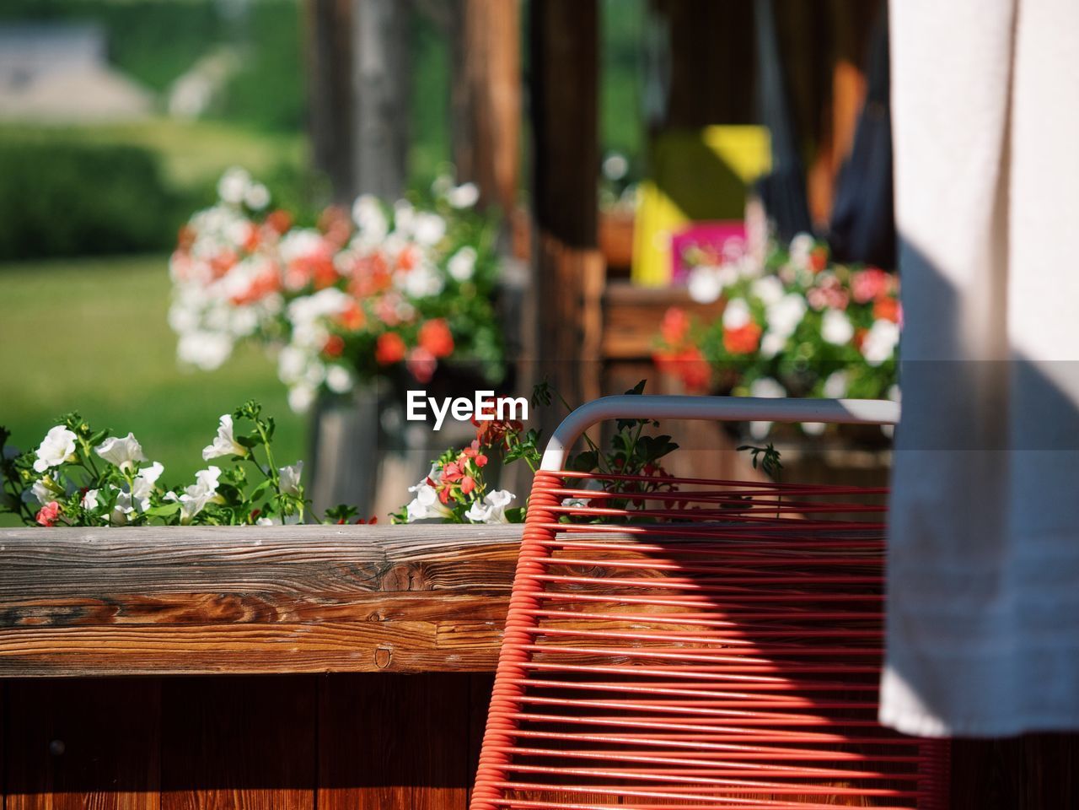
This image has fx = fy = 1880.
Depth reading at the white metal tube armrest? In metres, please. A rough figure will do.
Approx. 2.2 m.

